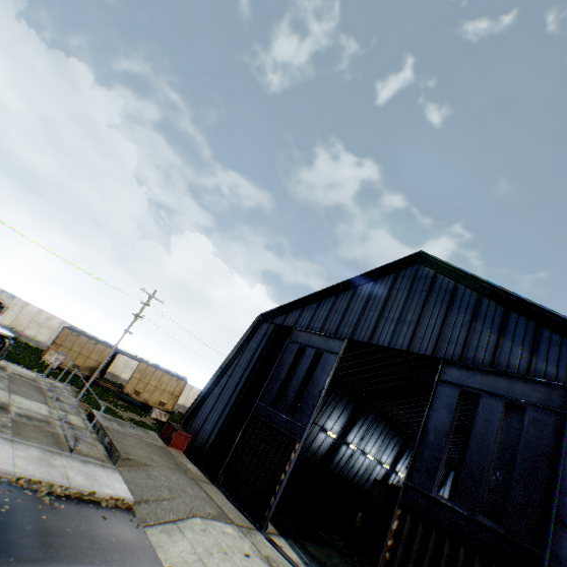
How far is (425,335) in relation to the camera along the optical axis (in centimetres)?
1639

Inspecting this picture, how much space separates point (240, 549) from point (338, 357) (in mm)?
9922

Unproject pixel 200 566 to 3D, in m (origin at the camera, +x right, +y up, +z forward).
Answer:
(-2.73, -9.49, 10.91)

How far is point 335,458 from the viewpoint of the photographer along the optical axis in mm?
35475

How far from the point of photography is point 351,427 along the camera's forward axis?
34.7m

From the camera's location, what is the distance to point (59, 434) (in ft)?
52.2

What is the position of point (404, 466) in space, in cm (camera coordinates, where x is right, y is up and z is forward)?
(1678, -2532, 4409)

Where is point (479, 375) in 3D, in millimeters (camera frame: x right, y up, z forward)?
(8350, -3954, 13580)

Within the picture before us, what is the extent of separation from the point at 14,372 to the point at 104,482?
1366 centimetres

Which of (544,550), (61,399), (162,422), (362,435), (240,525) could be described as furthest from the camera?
(362,435)

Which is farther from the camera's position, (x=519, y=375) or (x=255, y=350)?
(x=255, y=350)

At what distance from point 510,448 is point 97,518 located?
14.8 meters

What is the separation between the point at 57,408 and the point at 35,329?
2066 centimetres

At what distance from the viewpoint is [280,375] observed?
68.7 ft

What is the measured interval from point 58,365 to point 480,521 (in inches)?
1314

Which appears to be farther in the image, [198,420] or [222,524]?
[198,420]

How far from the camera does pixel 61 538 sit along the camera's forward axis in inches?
370

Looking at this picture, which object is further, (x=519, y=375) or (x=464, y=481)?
(x=519, y=375)

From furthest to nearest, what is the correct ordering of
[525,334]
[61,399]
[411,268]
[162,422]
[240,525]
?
1. [162,422]
2. [61,399]
3. [411,268]
4. [240,525]
5. [525,334]

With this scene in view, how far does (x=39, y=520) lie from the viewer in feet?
31.6

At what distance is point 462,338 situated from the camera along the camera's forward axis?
15089 millimetres

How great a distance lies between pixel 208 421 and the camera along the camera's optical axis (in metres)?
23.0

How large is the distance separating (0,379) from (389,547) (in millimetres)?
21940
